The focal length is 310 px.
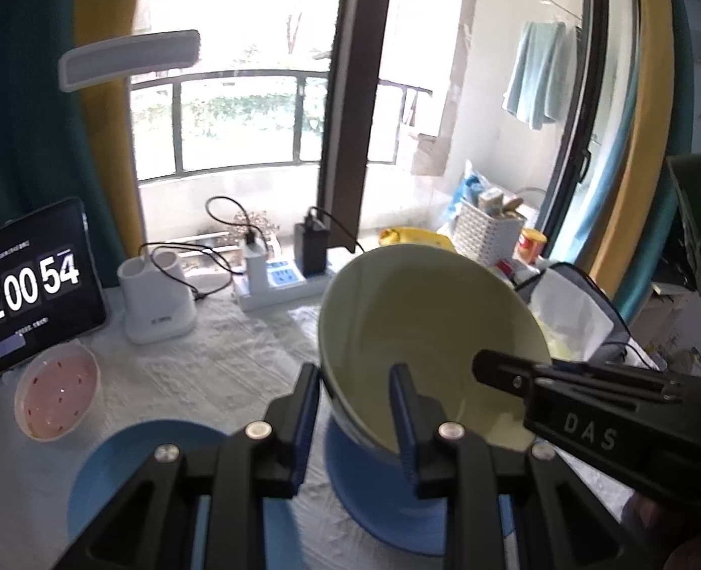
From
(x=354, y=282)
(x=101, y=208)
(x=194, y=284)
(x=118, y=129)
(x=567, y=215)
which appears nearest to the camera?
(x=354, y=282)

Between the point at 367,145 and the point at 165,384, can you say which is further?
the point at 367,145

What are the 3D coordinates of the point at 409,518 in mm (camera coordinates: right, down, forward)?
(48, 188, 193)

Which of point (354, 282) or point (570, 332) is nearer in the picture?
point (354, 282)

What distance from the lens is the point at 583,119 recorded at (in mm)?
687

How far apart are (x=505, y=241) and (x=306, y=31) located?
21.90 inches

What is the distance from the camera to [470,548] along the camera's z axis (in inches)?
1.53

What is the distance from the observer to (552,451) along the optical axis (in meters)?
0.06

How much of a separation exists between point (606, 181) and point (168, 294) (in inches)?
53.27

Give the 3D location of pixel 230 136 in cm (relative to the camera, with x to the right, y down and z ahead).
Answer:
(-24.8, -31.1, 55.4)

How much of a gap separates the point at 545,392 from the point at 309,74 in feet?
2.14

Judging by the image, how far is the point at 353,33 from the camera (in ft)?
1.24

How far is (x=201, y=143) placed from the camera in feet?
1.77

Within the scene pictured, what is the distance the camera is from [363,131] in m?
0.49

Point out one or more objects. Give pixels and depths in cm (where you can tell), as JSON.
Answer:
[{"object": "pink speckled bowl", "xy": [58, 399]}, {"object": "tablet clock", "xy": [27, 288]}, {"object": "pale green bowl", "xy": [420, 323], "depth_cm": 18.2}]

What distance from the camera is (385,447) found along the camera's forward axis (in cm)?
9.4

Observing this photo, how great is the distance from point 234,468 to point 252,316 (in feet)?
1.11

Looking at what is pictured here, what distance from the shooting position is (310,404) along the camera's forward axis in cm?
9.6
